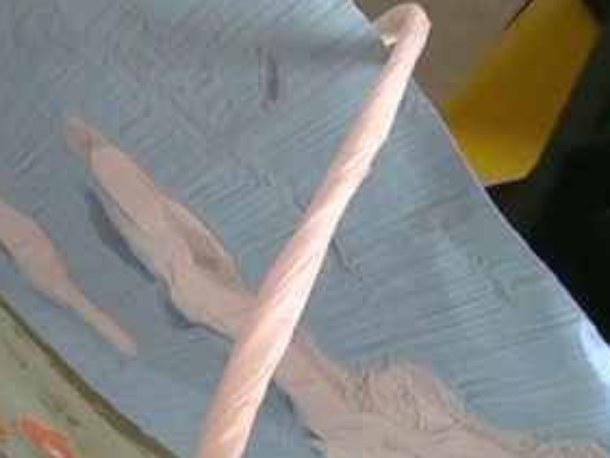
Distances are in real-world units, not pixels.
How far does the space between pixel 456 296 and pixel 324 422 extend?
5.2 centimetres

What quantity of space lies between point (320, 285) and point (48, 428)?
16.2 centimetres

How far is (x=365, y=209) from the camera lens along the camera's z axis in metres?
0.117

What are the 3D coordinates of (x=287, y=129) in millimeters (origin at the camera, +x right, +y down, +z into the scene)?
(-3, -13, 112)

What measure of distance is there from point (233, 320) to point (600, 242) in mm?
60

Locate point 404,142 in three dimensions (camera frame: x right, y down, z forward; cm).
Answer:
(1.2, -1.0, 10.6)

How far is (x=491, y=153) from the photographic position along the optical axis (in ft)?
0.739

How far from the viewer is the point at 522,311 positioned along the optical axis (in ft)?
0.383

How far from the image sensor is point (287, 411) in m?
0.166

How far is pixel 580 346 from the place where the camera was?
11.5cm

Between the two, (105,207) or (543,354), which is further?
(105,207)

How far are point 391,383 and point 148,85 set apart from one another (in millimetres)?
62

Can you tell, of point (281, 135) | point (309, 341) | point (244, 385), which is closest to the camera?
point (244, 385)

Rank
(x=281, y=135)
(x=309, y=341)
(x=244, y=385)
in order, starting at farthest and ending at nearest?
(x=309, y=341) → (x=281, y=135) → (x=244, y=385)

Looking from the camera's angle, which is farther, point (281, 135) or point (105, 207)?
point (105, 207)

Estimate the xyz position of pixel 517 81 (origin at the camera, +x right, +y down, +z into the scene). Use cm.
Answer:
(4.9, -3.4, 21.2)

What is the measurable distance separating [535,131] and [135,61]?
4.93 inches

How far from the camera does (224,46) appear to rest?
108mm

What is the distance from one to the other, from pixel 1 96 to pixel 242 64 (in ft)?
0.179

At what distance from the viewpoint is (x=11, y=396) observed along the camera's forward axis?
0.260 m

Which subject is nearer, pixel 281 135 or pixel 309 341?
pixel 281 135

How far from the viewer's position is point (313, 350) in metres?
0.146

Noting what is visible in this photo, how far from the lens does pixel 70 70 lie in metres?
0.126
